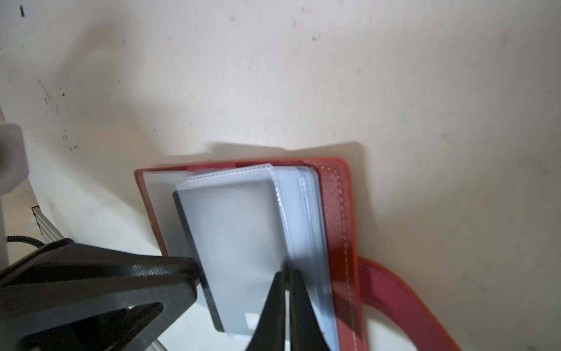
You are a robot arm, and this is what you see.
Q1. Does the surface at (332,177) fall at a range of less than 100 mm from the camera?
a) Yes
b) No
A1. a

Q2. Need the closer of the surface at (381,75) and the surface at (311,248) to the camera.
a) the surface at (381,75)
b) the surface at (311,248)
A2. a

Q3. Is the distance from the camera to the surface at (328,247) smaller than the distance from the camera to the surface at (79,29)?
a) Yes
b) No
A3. a

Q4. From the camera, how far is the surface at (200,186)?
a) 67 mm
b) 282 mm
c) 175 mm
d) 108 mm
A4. d

